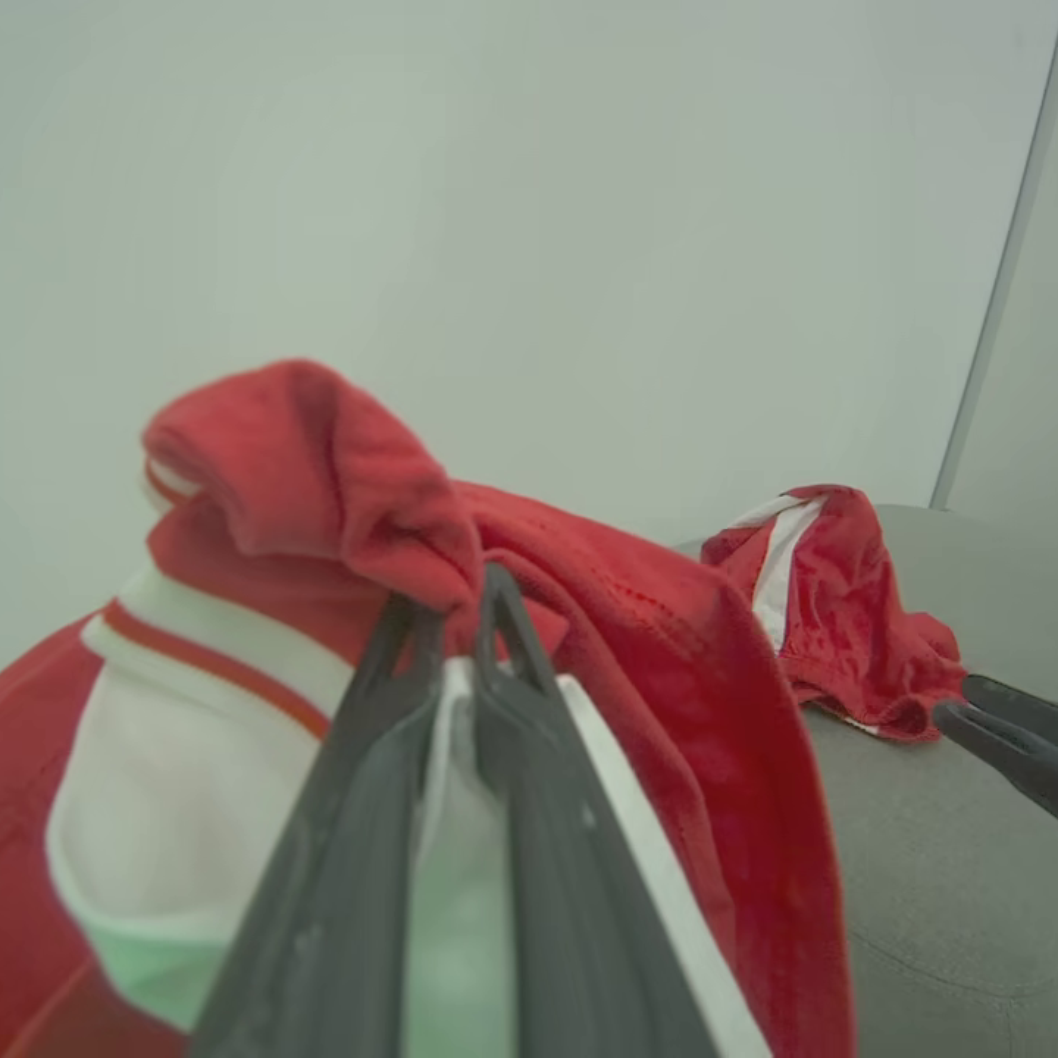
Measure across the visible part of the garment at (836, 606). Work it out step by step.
Physical span ≈ 19.4 cm
Endpoints: (767, 505), (928, 740)
Span in pixels = √((928 - 767)² + (740 - 505)²) = 285 px
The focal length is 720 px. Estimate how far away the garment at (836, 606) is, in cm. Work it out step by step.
Distance from the camera = focal length · physical span / span in pixels = 720 · 19.4 / 285 = 49.0 cm
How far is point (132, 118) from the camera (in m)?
0.449
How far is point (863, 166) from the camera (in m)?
0.965
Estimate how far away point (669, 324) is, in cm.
83.5
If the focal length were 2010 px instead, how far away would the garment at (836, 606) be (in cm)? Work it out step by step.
Distance from the camera = focal length · physical span / span in pixels = 2010 · 19.4 / 285 = 136.8 cm
